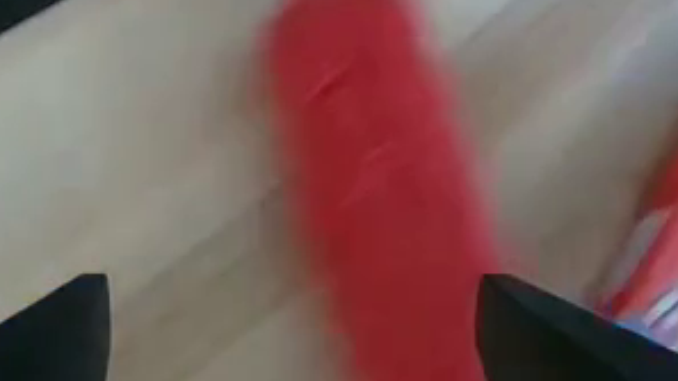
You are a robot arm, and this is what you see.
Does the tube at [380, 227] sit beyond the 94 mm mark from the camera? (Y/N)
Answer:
Y
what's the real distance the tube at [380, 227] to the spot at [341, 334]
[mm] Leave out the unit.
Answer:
38
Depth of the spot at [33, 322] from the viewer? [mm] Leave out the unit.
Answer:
82
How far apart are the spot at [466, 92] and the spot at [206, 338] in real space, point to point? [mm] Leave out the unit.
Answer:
101
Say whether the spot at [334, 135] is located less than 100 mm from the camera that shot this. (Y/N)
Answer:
N
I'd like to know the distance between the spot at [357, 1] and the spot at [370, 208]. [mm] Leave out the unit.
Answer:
48
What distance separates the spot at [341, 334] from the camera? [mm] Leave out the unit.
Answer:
194
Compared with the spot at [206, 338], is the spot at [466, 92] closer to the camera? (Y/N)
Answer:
N
